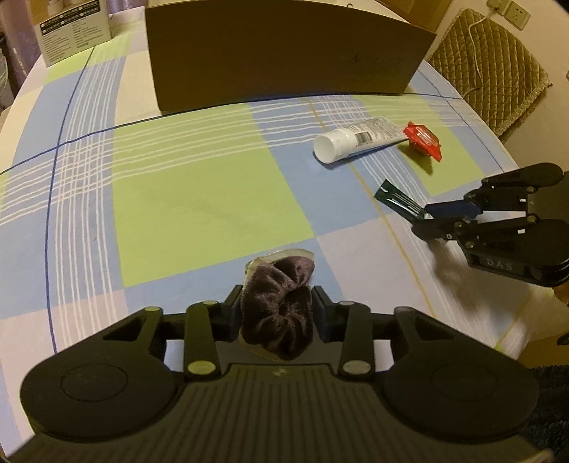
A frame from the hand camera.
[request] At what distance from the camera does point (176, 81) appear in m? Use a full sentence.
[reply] From the viewpoint of this photo, point (176, 81) is 0.202 meters away.
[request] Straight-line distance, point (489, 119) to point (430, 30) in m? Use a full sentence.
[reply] The distance from point (489, 119) to point (430, 30) is 0.439 meters.
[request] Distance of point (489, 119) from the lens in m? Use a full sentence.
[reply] Relative to the camera, point (489, 119) sits at a depth of 0.608 meters.
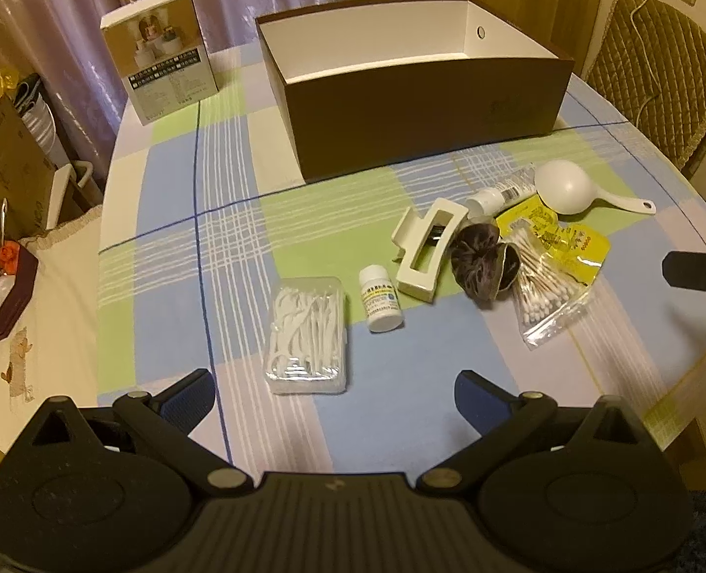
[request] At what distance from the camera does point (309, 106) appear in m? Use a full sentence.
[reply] From the viewpoint of this photo, point (309, 106) is 0.292 meters away.
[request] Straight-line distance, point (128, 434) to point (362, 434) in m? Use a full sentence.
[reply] The distance from point (128, 434) to point (362, 434) is 0.195 meters.
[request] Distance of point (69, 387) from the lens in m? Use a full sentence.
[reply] Relative to the camera, point (69, 387) sits at a depth of 0.525 meters.
